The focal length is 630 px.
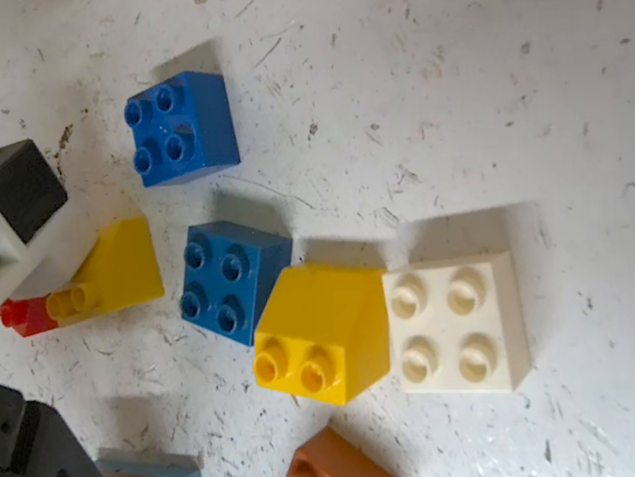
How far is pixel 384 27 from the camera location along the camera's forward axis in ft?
0.629

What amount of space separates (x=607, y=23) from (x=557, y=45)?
0.013 metres

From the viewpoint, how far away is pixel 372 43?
0.636ft

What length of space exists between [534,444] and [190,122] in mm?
139

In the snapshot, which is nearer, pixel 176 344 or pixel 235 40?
pixel 235 40

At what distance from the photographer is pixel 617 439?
0.569ft

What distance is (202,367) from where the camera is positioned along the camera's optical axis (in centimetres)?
24.5

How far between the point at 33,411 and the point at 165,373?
0.194ft

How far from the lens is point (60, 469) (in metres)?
0.208

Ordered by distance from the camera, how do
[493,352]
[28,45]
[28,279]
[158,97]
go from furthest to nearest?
[28,45], [28,279], [158,97], [493,352]

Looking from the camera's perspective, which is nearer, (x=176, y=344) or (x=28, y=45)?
(x=176, y=344)

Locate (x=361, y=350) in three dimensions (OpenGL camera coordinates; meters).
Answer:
(0.012, -0.030, -0.188)

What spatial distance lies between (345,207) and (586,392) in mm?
84

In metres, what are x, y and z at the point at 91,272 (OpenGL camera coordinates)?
(-0.086, -0.011, -0.234)

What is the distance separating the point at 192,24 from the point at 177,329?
0.110 m

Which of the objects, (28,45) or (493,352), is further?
(28,45)

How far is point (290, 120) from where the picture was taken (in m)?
0.211

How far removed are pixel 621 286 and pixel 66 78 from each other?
0.226 meters

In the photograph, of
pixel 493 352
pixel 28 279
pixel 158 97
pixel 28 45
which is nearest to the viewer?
pixel 493 352

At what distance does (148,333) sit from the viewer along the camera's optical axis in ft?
0.847

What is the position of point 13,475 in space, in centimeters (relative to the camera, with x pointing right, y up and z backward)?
(-9.3, -6.6, -19.1)

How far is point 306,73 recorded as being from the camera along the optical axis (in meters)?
0.207

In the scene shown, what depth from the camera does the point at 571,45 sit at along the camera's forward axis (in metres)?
0.166
